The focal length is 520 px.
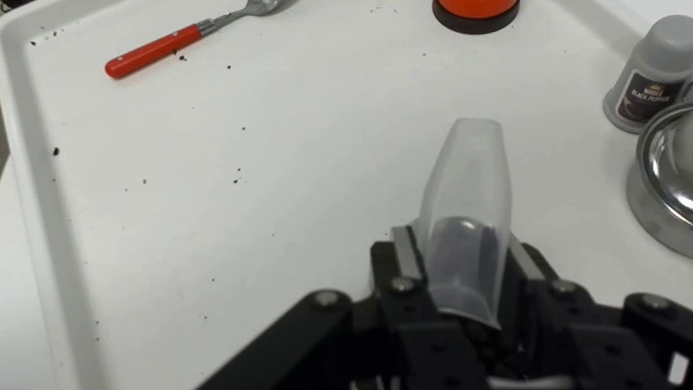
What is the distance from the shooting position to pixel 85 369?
0.311 meters

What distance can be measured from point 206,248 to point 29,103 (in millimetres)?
222

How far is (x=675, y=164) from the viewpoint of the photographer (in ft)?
0.972

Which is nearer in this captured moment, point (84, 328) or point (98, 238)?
point (84, 328)

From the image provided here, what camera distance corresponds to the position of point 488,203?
16.0cm

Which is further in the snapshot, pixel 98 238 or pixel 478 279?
pixel 98 238

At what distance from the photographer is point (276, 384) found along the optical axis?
0.091 metres

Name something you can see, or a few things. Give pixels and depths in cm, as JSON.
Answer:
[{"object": "red-handled spoon", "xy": [163, 44], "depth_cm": 44.6}, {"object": "white tray", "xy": [147, 250], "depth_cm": 36.2}, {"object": "pepper shaker", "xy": [658, 68], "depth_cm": 31.2}]

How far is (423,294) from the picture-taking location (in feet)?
0.408

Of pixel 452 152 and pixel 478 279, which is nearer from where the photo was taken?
pixel 478 279

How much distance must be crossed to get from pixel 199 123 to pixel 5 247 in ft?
0.551

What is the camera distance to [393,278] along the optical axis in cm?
13.5

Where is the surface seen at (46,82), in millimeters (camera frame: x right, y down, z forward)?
(-263, -99, 460)

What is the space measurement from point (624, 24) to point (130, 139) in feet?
1.277

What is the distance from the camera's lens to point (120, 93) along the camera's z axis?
0.441 metres

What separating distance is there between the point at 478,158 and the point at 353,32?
0.291 meters

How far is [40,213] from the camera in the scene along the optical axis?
37.0 centimetres

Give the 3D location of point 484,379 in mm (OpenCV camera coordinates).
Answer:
(24, 32, 88)
